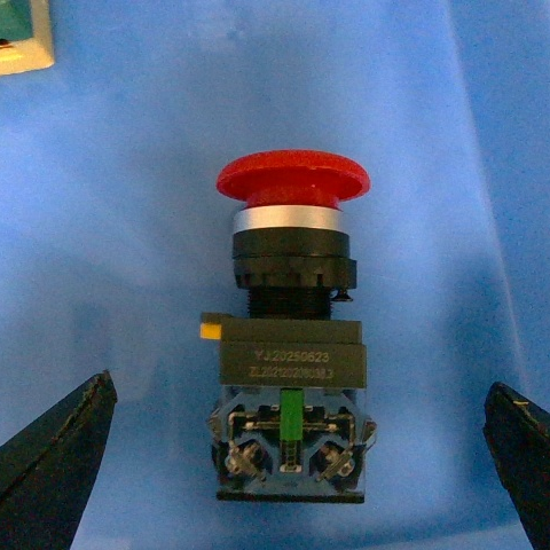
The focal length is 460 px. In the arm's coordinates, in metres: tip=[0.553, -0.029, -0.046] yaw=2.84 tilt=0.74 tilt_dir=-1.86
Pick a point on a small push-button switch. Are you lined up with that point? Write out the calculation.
Small push-button switch: pixel (292, 288)
Going straight down, the gripper lands at: (291, 378)
Error right in the image ≈ -0.001 m
Error up in the image ≈ 0.020 m
Image right, in the arm's axes = (cos(yaw), sin(yaw)) = (cos(2.84), sin(2.84)) = (-0.955, 0.297)
Image up, in the arm's axes = (-sin(yaw), cos(yaw)) = (-0.297, -0.955)
Move = error right * image right + error up * image up = -0.001 * (-0.955, 0.297) + 0.020 * (-0.297, -0.955) = (-0.005, -0.019) m
New position = tip + move = (0.553, -0.029) + (-0.005, -0.019) = (0.548, -0.048) m
Length of the move = sqrt((-0.005)^2 + (-0.019)^2) = 0.01965 m
Lined up (within 0.02 m)? 0.01965 < 0.02, so yes
